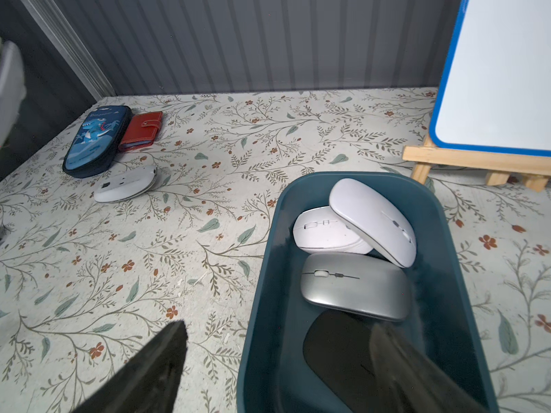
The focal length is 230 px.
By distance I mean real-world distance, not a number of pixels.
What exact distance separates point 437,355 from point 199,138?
488mm

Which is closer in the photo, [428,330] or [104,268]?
[428,330]

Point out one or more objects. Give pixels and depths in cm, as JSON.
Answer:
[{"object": "black mouse", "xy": [339, 350], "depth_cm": 21.2}, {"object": "storage box", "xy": [354, 176], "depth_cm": 26.7}, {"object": "stubby white mouse", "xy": [325, 234], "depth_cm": 26.7}, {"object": "silver mouse", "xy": [354, 286], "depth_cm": 23.1}, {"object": "slim white mouse", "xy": [372, 218], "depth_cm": 23.7}]

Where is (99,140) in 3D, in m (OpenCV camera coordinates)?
(-0.360, -0.126, 0.482)

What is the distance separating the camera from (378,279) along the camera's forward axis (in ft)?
0.76

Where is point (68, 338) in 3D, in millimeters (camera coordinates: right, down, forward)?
(-248, 148, 286)

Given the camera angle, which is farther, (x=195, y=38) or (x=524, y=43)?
(x=195, y=38)

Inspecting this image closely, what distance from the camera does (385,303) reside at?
220 millimetres

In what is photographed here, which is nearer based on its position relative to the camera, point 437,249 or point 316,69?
point 437,249

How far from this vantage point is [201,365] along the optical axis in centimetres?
24.2

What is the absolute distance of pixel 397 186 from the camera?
0.831 feet

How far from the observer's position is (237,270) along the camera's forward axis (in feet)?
0.97

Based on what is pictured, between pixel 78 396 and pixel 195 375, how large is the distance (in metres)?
0.12

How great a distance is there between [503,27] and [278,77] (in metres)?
0.43

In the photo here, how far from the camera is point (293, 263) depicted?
0.28 meters

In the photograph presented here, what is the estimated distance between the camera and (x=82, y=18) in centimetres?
59.4

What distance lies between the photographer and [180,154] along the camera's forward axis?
0.47 m

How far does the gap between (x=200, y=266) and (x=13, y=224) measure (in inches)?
15.82
